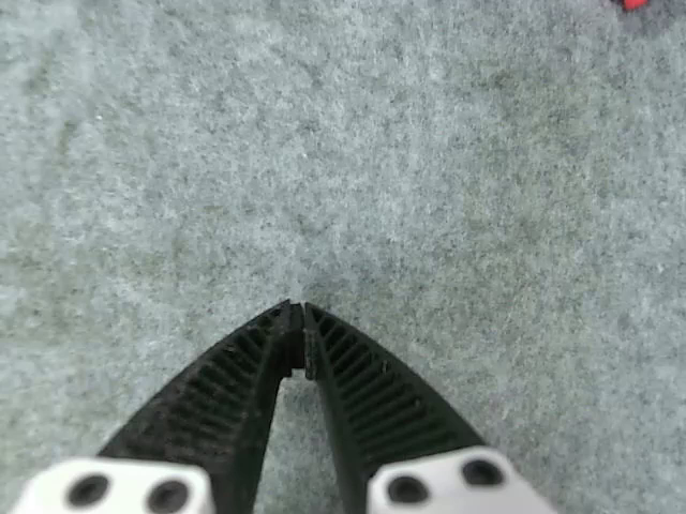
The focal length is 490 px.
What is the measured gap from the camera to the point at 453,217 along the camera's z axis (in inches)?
5.83

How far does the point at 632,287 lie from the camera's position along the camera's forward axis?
154mm

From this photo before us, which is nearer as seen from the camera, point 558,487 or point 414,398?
point 414,398

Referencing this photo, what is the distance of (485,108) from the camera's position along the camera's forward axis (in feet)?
0.490

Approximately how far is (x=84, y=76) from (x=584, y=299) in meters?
0.159

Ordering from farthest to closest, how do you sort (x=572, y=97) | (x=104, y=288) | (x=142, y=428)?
(x=572, y=97), (x=104, y=288), (x=142, y=428)

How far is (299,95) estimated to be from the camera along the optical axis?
13.9 centimetres

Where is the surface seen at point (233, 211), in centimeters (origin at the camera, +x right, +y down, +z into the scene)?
(-3.0, -1.2, 14.0)

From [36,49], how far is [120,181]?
42 millimetres

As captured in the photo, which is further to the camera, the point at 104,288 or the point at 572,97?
the point at 572,97

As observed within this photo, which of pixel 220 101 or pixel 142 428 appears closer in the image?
pixel 142 428

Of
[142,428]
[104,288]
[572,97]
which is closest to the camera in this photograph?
[142,428]

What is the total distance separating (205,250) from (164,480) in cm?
7.9

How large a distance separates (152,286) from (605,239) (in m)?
0.136

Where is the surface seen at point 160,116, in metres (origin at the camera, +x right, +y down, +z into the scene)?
(-0.049, -0.037, 0.134)

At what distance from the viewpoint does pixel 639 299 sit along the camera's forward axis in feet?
0.506

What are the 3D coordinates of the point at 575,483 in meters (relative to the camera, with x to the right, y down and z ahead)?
(0.071, 0.069, 0.145)

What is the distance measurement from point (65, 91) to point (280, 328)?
8.7 centimetres

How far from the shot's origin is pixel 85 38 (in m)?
0.133

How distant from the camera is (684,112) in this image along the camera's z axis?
153mm

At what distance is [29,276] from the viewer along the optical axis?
0.422 feet

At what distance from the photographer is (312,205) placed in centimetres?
14.4

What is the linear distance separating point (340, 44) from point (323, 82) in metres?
0.012
